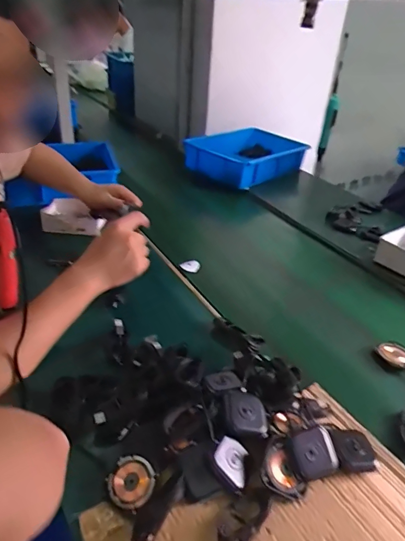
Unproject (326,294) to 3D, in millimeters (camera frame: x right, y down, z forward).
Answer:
(260, 50, 854)

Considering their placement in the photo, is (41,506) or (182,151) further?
(182,151)

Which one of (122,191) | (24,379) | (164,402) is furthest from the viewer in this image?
(122,191)

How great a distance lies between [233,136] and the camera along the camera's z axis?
1.478m

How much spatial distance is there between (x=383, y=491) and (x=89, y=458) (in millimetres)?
362

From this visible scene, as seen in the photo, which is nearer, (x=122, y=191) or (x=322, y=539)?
(x=322, y=539)

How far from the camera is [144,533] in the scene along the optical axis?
0.430 m

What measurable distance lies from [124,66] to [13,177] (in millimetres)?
1299

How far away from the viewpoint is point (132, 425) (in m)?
0.542

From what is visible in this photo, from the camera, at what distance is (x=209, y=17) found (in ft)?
4.175

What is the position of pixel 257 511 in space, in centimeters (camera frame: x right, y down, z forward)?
(6.2, 26.9, 46.3)

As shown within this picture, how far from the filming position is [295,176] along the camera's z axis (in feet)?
4.924

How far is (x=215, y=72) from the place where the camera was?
135.4cm

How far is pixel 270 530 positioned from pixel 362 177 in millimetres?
2586

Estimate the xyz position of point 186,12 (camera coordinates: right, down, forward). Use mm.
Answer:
(-53, -874, 1343)

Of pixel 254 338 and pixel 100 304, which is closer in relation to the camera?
pixel 254 338

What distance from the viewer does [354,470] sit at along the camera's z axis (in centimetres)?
50.9

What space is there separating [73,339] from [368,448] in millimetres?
465

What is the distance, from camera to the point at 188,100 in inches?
61.89

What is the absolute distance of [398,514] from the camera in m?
0.477

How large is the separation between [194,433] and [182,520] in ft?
0.302

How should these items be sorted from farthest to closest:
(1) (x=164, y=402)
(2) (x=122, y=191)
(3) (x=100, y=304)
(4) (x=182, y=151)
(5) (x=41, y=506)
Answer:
(4) (x=182, y=151), (2) (x=122, y=191), (3) (x=100, y=304), (1) (x=164, y=402), (5) (x=41, y=506)

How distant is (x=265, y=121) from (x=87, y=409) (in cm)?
128.6
